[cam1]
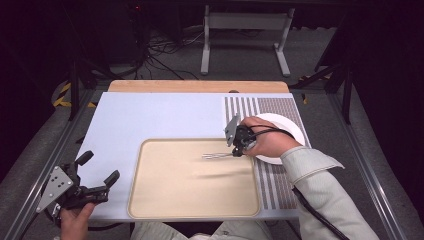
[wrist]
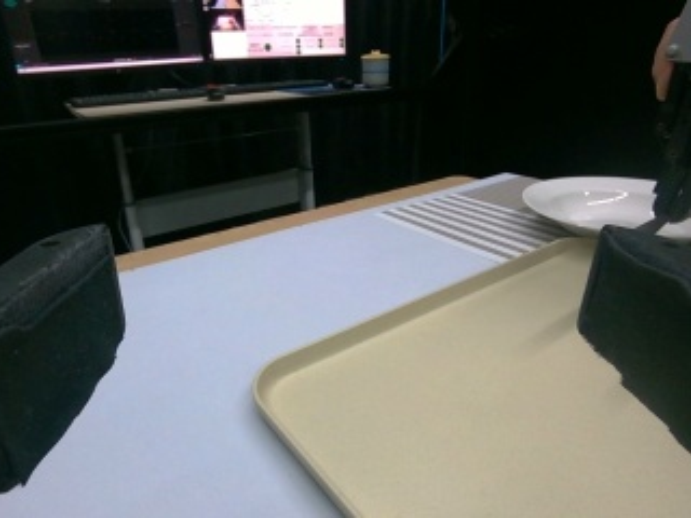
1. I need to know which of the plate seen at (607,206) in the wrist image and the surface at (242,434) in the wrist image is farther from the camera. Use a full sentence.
Checking the plate seen at (607,206) in the wrist image against the surface at (242,434) in the wrist image, the farther from the camera turns out to be the plate seen at (607,206) in the wrist image.
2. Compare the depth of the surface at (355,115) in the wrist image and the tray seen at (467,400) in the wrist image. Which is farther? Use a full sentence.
Between the surface at (355,115) in the wrist image and the tray seen at (467,400) in the wrist image, the greater distance from the camera belongs to the surface at (355,115) in the wrist image.
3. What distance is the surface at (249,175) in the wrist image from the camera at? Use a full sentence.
The picture puts the surface at (249,175) in the wrist image at a depth of 205.6 centimeters.
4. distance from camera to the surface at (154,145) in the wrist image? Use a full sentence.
From the lens, the surface at (154,145) in the wrist image is about 173.7 centimeters away.
